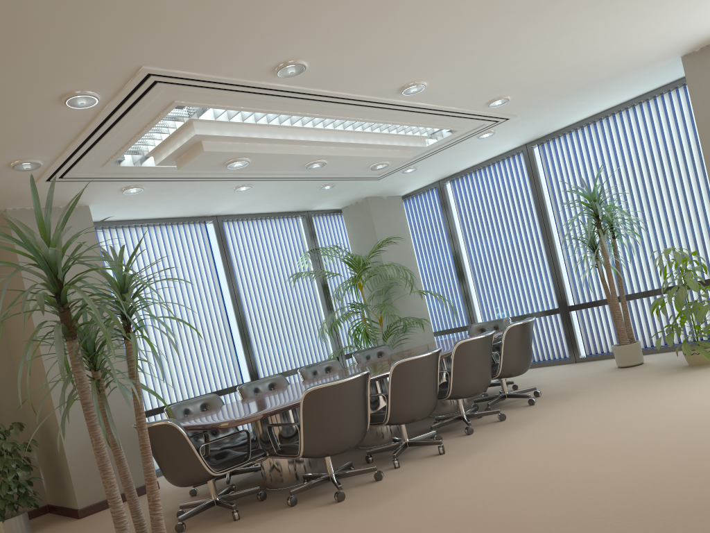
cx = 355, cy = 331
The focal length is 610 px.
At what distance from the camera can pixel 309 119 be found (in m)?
5.41

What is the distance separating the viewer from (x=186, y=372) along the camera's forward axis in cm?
767

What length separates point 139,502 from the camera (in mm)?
2593

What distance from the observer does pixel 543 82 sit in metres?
5.85

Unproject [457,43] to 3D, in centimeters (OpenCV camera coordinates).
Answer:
(75, -211, 448)

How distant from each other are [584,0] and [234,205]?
4.83m

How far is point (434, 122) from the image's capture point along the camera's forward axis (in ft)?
20.7

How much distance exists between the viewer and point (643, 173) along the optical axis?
7395 mm

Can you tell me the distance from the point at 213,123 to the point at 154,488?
3.32 metres

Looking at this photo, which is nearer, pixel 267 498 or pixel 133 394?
pixel 133 394

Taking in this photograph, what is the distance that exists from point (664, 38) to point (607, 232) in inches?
93.1

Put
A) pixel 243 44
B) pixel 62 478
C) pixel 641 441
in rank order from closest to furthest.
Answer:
pixel 243 44 → pixel 641 441 → pixel 62 478

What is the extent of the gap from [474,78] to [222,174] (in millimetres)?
2695

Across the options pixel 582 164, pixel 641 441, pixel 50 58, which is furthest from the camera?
pixel 582 164

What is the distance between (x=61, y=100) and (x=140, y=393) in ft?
7.93

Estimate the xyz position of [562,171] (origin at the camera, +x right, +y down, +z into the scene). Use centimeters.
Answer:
(275, -212, 810)

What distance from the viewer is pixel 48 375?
19.2 feet

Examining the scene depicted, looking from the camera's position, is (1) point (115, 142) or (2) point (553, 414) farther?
(2) point (553, 414)

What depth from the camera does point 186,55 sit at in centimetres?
373

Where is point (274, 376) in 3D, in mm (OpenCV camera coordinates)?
(-889, 498, 6787)

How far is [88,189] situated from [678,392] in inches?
223

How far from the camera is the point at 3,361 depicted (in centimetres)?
644
